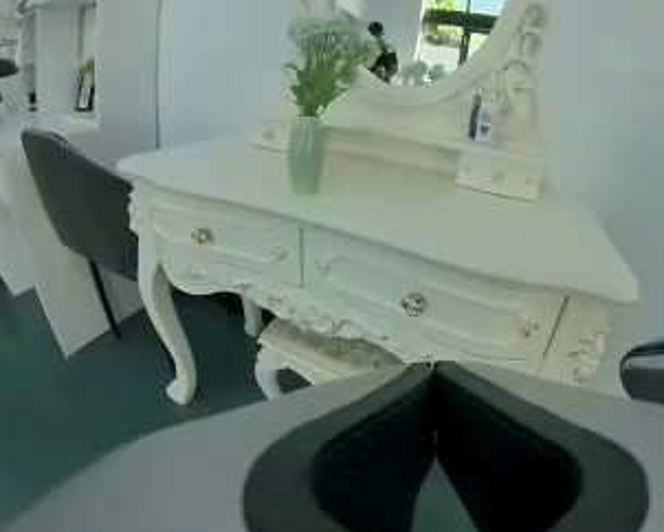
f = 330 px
1. Which has the larger distance to the camera, point (456, 267) or point (418, 179)?
Checking point (456, 267) against point (418, 179), the farther from the camera turns out to be point (418, 179).
2. Nearer to camera: the stool near (313, 350), or point (328, 311)?
When the stool near (313, 350) and point (328, 311) are compared by distance to the camera, the closer is point (328, 311).
3. Between point (451, 75) and the stool near (313, 350), how far is it? No need to be exact.
The distance from the stool near (313, 350) to point (451, 75) is 70 cm.
4. Using depth, how far is point (629, 165) from point (456, 267)? No need to be exact.
Point (629, 165) and point (456, 267) are 60 cm apart.
